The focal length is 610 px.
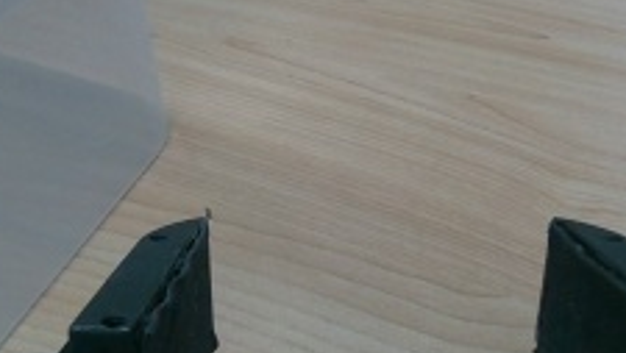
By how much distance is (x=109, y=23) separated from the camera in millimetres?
193

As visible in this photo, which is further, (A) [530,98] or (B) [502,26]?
(B) [502,26]

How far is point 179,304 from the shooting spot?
8.1 cm

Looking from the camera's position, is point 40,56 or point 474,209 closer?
point 40,56

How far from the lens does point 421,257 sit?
204 mm

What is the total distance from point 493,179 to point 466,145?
0.019 metres

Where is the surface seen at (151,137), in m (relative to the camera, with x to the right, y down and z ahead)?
(-0.062, -0.015, 0.234)

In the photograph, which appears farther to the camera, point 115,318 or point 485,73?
point 485,73

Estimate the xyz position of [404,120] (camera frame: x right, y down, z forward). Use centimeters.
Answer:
(3.8, -2.3, 25.1)

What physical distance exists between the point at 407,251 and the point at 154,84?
0.364 ft

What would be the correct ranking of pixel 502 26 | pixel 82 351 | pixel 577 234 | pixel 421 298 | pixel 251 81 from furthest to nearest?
pixel 502 26, pixel 251 81, pixel 421 298, pixel 577 234, pixel 82 351

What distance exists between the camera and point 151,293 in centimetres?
7.5

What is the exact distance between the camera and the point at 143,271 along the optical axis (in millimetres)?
81

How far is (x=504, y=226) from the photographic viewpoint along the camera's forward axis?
212 millimetres

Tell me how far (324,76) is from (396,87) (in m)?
0.032

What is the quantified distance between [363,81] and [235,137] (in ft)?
0.208

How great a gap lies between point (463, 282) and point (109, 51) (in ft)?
0.449

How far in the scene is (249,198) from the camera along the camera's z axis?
0.223 m

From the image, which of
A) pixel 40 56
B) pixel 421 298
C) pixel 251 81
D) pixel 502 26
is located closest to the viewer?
pixel 40 56

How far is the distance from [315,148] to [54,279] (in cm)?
10.7

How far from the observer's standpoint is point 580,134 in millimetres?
244

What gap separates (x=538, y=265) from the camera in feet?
0.659

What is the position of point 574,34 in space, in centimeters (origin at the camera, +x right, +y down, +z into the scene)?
(12.5, -6.7, 29.1)
